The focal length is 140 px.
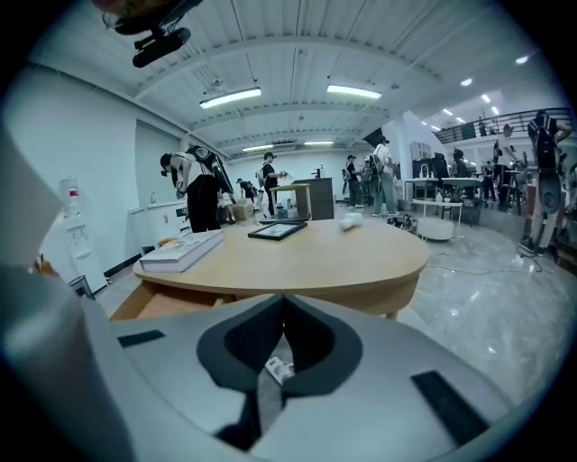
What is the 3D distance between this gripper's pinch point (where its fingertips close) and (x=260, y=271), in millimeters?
168

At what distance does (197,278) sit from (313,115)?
4589mm

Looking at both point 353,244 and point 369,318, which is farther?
point 353,244

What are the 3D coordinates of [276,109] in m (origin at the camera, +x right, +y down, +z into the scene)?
(-0.268, -2.850, 2.663)

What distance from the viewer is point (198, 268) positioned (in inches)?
11.35

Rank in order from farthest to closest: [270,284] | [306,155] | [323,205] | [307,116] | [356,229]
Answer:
1. [306,155]
2. [307,116]
3. [323,205]
4. [356,229]
5. [270,284]

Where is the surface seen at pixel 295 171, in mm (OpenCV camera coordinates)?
(277, -2012, 4663)

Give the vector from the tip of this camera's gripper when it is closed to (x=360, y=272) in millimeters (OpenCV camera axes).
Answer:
(133, 25, 107)

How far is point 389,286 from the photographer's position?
21.9 centimetres

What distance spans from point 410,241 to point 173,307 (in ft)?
2.20

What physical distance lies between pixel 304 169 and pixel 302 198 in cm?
364.1

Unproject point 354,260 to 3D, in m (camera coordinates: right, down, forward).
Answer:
(0.138, 0.066, 0.259)

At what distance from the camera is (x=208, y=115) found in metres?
2.50

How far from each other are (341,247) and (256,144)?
5.23 meters

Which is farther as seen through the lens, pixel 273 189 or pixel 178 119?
pixel 178 119

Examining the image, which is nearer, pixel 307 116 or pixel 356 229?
pixel 356 229

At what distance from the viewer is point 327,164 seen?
4714 mm

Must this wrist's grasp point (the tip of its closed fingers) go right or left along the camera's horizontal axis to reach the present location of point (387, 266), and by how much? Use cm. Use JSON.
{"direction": "right", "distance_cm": 19.0}

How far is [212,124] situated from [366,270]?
163.29 inches

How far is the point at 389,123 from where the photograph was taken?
287.3 centimetres

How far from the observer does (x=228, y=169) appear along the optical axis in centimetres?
459.8

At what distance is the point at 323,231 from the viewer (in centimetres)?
47.8

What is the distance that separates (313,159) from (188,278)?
5261 mm

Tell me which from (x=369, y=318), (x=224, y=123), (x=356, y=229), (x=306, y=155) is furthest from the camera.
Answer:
(x=306, y=155)

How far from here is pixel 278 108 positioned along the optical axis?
2.66 meters

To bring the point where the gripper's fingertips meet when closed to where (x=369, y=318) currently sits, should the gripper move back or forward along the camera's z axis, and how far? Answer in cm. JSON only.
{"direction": "back", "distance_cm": 3.4}

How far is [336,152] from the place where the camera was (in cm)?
464.1
